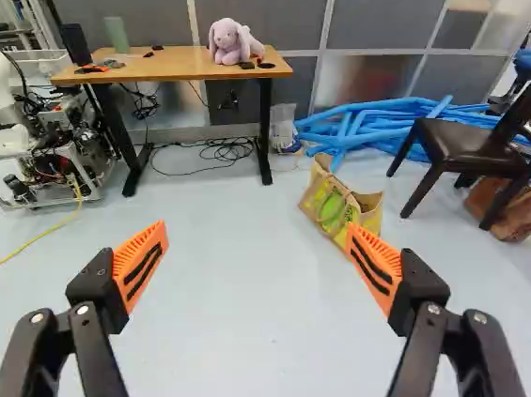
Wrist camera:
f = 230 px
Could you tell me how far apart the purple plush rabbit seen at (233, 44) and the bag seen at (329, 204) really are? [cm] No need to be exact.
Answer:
91 cm
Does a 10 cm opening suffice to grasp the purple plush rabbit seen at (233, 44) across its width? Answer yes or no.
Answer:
No
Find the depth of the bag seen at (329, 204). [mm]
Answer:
1168 mm
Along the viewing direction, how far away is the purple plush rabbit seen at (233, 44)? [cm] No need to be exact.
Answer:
104 cm
